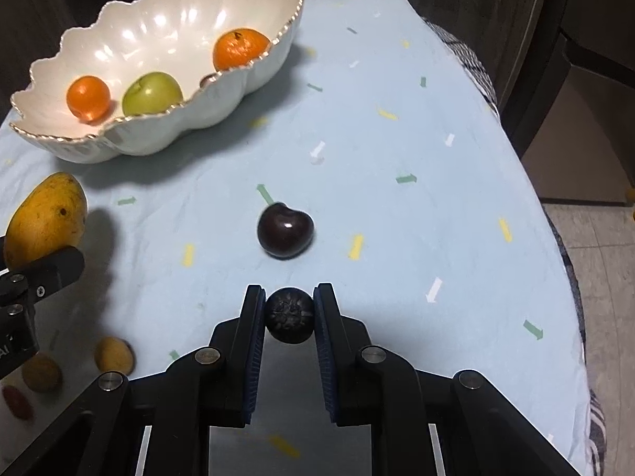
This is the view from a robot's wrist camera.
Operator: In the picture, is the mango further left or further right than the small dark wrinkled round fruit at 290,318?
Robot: Left.
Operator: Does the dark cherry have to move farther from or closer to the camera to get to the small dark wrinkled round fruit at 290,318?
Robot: Closer.
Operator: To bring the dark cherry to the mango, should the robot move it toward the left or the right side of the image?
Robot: Left.
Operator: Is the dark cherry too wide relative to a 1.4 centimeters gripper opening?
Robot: Yes.
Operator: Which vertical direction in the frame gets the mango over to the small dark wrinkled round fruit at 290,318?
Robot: Down.
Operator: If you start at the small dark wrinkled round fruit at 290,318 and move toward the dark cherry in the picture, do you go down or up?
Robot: Up.
